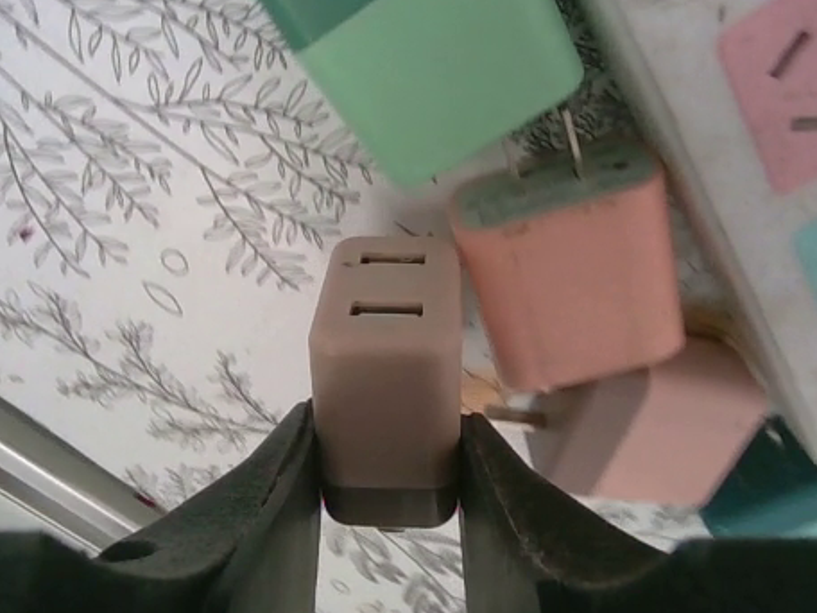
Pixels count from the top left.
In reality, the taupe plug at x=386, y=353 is 0.026 meters wide.
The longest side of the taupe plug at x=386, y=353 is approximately 0.060 meters.
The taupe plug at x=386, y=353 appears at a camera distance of 0.119 meters.
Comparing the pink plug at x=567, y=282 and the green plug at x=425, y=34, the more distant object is the pink plug.
